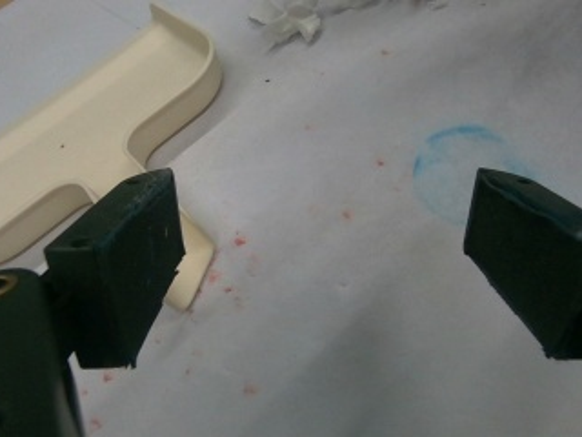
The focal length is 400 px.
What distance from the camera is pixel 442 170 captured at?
0.16 m

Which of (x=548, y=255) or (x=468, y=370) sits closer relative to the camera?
(x=548, y=255)

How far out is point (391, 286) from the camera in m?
0.14

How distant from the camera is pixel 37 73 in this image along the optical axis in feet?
0.89

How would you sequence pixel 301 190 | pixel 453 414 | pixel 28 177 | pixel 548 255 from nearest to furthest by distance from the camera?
1. pixel 548 255
2. pixel 453 414
3. pixel 301 190
4. pixel 28 177

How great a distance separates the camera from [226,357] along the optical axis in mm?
142

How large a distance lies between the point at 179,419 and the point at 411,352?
0.268ft

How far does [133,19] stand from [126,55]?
1.79 inches

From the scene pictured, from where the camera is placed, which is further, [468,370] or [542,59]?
[542,59]

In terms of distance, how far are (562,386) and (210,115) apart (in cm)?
18.7

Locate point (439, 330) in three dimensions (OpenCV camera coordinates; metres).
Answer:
(0.050, 0.037, 0.130)

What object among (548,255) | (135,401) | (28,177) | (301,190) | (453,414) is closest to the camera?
(548,255)

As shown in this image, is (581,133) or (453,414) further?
(581,133)

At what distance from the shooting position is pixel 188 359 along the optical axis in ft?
0.47

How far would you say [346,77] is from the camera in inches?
7.88

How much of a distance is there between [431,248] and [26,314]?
0.12 m

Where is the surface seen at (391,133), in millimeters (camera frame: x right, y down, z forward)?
(45, -38, 175)

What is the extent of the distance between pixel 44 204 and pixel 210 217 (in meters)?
0.08

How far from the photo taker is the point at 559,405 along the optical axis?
0.11 metres

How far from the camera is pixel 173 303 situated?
0.16 metres

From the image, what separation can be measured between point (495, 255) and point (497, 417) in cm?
5.7

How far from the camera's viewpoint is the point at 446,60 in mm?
190

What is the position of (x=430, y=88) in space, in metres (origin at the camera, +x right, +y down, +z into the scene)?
(0.066, -0.062, 0.184)
